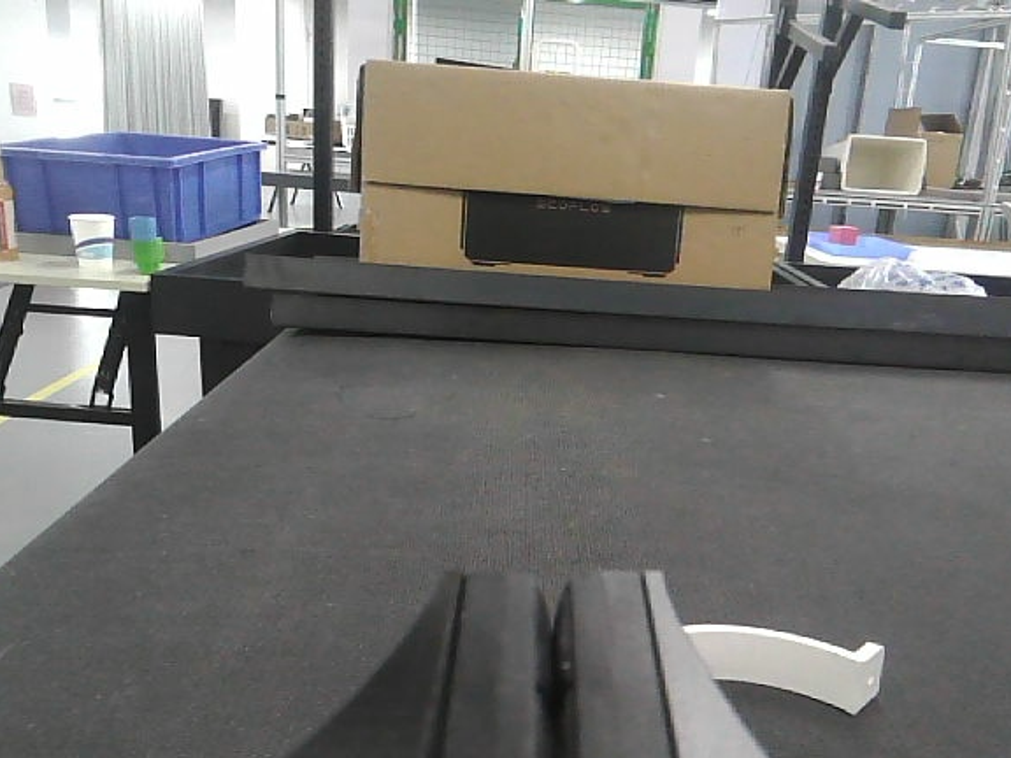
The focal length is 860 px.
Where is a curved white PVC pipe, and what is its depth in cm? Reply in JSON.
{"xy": [811, 667], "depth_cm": 37.9}
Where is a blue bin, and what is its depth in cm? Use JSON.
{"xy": [192, 183], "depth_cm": 149.3}
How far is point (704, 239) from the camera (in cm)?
94.5
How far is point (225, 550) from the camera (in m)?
0.480
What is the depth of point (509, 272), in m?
0.925
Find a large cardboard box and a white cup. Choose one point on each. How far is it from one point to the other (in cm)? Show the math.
Large cardboard box: pixel (504, 171), depth ~ 92.1 cm
White cup: pixel (93, 228), depth ~ 136.0 cm
Offset in the image plane ~ 65.7 cm
Depth offset = 136.0 - 92.1 = 43.9 cm
Total distance = sqrt(offset in the image plane**2 + depth offset**2) = sqrt(65.7**2 + 43.9**2) = 79.0 cm
